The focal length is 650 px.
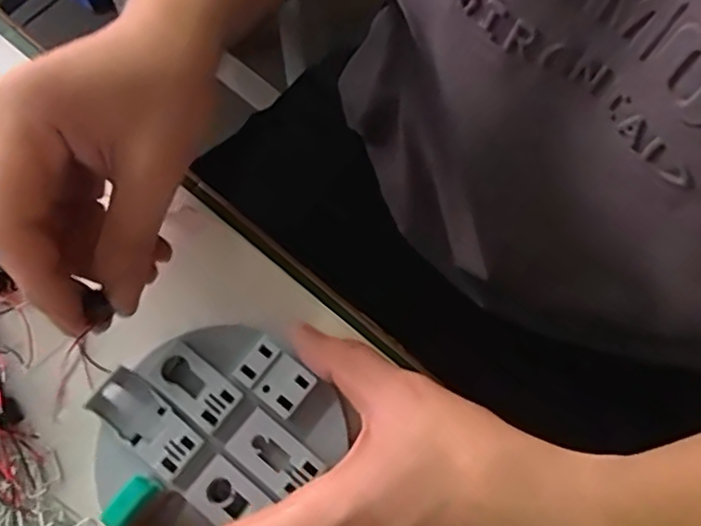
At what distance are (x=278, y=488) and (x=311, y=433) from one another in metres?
0.03

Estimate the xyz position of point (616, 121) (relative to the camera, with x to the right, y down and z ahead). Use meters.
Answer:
(0.100, -0.053, 0.248)

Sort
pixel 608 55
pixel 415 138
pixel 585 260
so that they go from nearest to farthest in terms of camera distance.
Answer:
pixel 608 55 → pixel 585 260 → pixel 415 138

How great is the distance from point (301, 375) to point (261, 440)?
3.0cm

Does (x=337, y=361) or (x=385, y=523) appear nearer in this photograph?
(x=385, y=523)

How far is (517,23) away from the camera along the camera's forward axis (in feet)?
0.81

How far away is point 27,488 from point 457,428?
0.18 meters

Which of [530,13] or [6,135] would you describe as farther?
[530,13]

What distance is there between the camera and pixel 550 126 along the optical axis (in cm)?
27.6

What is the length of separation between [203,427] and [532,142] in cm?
18.7

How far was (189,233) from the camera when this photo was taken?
0.975 ft

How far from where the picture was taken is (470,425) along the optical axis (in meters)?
0.23

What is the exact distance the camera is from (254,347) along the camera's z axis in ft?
0.89

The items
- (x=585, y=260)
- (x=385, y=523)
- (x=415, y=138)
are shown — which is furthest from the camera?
(x=415, y=138)

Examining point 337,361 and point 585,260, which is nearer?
point 337,361

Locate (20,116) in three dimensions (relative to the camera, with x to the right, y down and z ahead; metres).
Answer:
(-0.113, -0.050, 0.218)

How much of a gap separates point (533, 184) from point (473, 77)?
0.06 m

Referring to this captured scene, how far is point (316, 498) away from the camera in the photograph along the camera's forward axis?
209 millimetres

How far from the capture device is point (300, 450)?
10.25 inches

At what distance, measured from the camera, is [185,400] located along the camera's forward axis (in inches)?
10.50

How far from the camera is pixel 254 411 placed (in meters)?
0.27

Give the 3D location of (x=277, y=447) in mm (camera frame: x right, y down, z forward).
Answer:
(-30, 75, 261)

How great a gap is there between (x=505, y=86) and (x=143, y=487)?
216 mm
